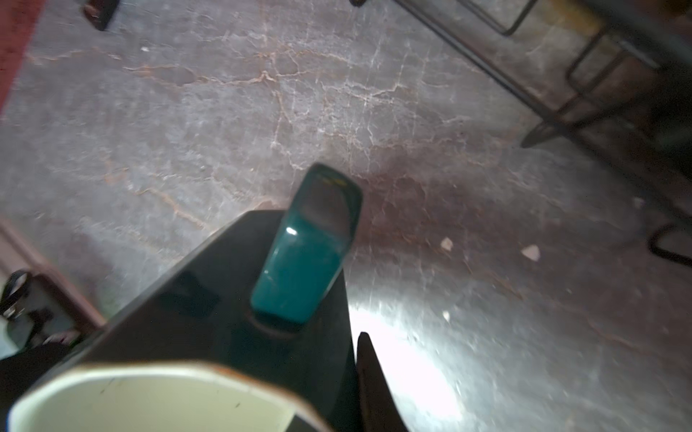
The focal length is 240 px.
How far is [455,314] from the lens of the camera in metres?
0.16

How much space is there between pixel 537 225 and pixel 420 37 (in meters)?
0.14

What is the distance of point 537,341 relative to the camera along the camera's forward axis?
0.15 metres

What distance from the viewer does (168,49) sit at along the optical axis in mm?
220

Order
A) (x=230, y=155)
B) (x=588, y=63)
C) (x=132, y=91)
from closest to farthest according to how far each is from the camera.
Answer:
(x=588, y=63)
(x=230, y=155)
(x=132, y=91)

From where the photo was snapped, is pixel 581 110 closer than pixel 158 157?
Yes

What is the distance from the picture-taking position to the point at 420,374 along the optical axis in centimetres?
16.2

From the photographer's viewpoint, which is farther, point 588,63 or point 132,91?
point 132,91

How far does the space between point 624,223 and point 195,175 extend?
0.30m

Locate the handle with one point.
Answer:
(306,254)

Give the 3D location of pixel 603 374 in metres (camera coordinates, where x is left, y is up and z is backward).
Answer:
(-0.150, -0.087, -0.139)

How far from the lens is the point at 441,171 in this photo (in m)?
0.16

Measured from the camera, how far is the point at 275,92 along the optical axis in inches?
7.59

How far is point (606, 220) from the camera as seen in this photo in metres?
0.14

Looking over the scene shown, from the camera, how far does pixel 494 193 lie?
0.15 m

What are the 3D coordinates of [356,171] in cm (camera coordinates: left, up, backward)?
(-1.1, 2.7, -17.6)

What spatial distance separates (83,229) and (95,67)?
0.497 ft

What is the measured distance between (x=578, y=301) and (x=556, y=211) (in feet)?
0.17
